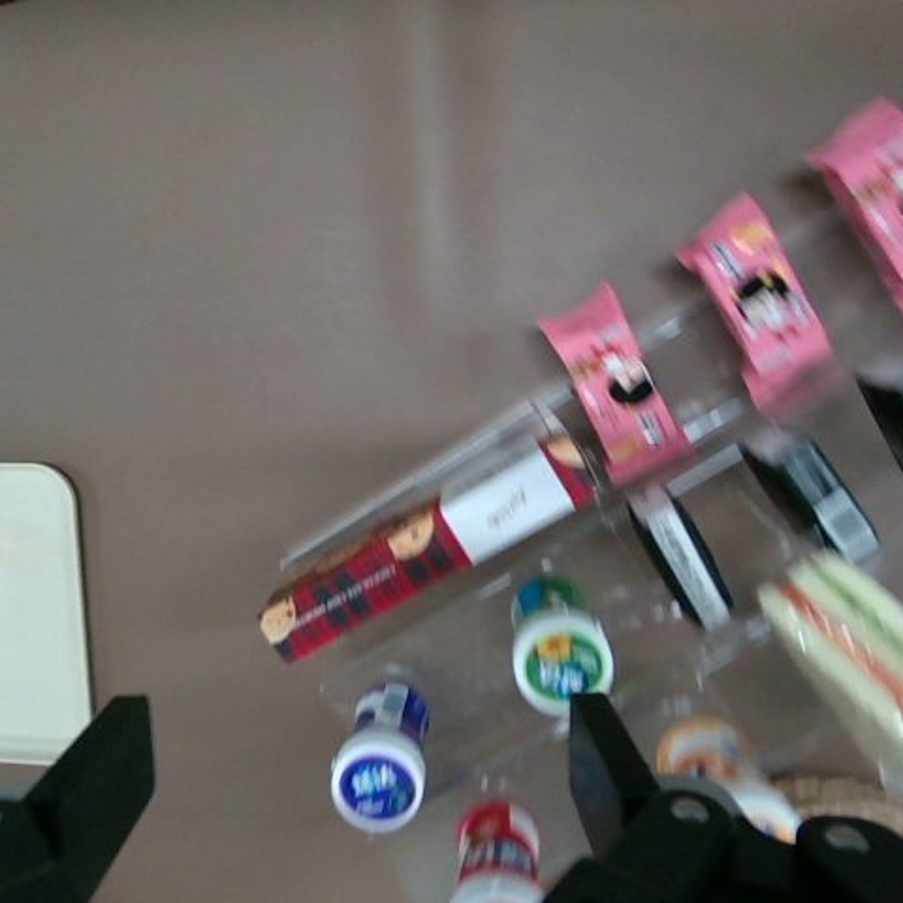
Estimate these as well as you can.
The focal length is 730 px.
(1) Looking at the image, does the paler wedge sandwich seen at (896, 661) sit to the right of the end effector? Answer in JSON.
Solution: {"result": true}
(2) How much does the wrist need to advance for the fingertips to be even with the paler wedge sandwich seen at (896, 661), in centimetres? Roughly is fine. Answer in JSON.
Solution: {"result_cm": 19}
